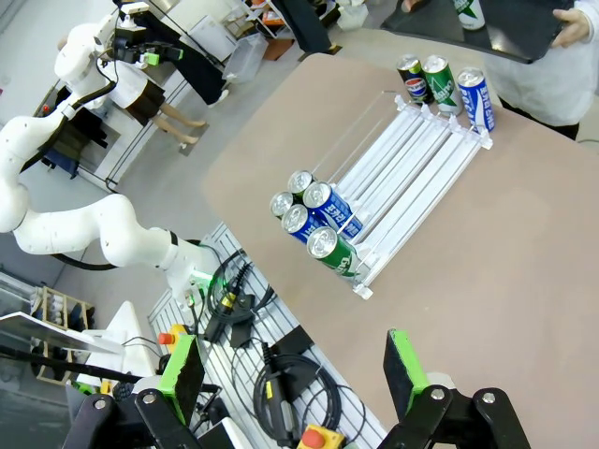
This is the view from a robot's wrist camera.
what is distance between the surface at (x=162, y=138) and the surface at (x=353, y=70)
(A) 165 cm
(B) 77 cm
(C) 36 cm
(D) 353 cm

D

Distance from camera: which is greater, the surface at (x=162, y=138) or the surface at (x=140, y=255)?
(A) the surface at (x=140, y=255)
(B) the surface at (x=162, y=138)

B

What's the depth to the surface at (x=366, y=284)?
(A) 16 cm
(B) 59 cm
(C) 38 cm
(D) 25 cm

B

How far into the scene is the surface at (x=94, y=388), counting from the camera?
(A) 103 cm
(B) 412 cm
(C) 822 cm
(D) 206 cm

A

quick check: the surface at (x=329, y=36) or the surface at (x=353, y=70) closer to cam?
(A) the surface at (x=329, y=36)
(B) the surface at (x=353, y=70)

B

